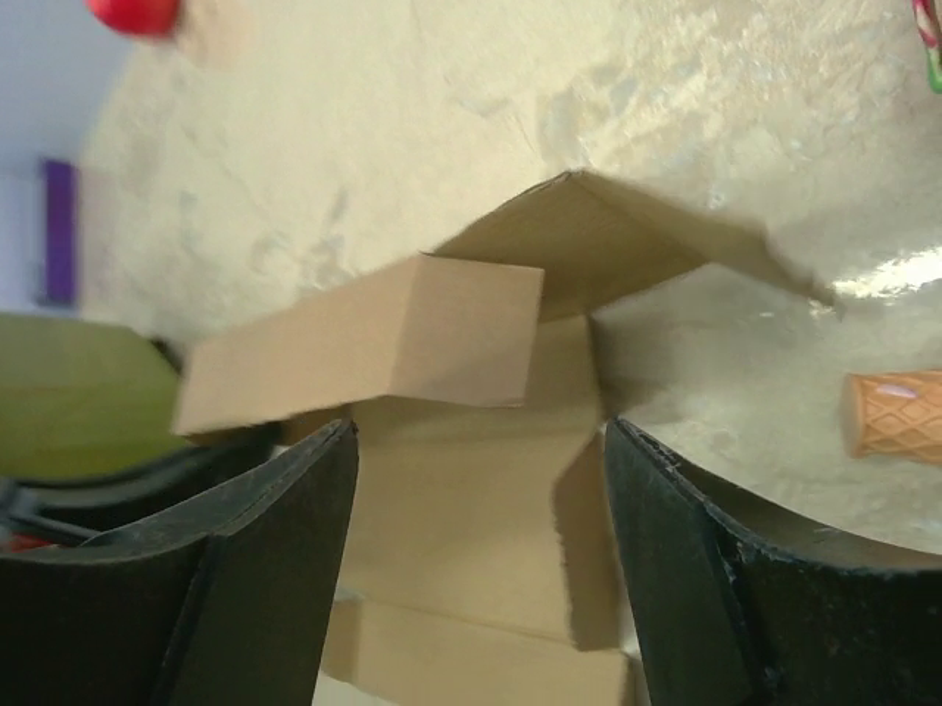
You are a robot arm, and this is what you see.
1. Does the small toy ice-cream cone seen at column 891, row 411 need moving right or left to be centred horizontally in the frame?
Left
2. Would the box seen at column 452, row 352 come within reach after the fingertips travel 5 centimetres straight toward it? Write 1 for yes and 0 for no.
1
